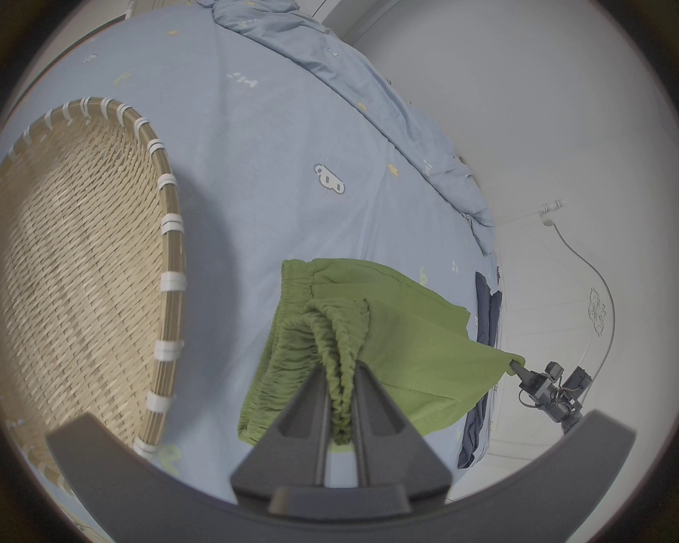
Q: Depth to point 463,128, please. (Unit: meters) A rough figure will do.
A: 0.94 meters or so.
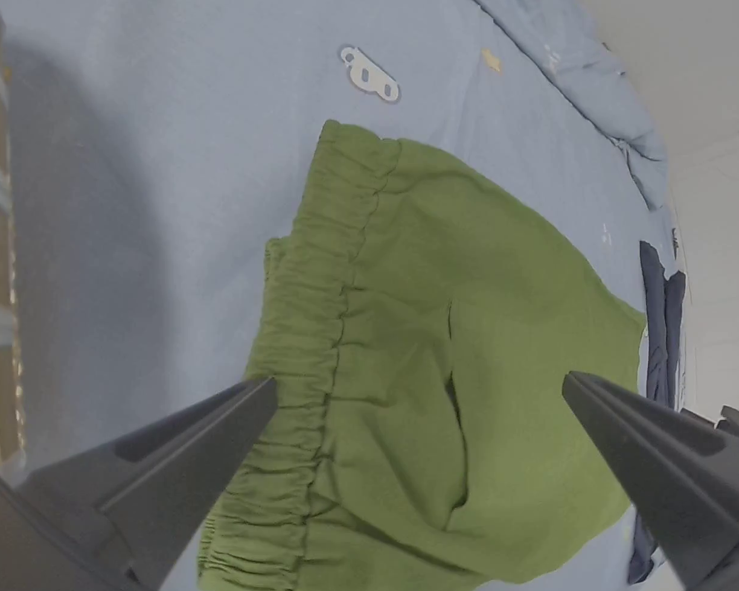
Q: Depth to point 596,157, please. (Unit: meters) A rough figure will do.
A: 0.40 meters or so.
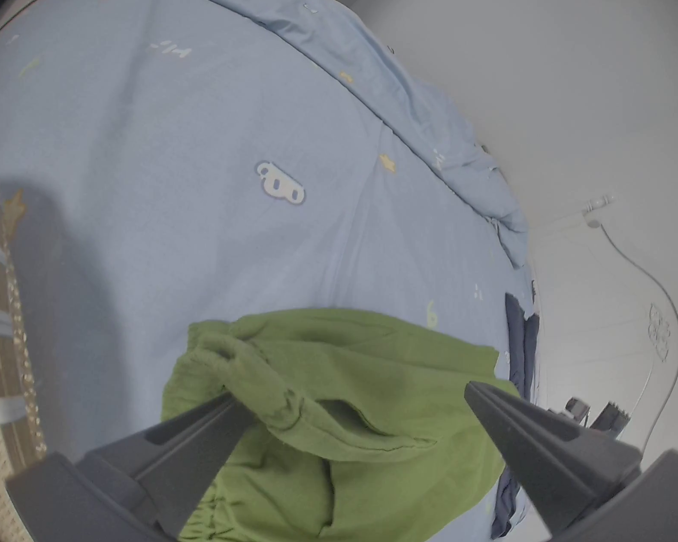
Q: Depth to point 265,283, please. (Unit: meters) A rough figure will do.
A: 0.16 meters or so.
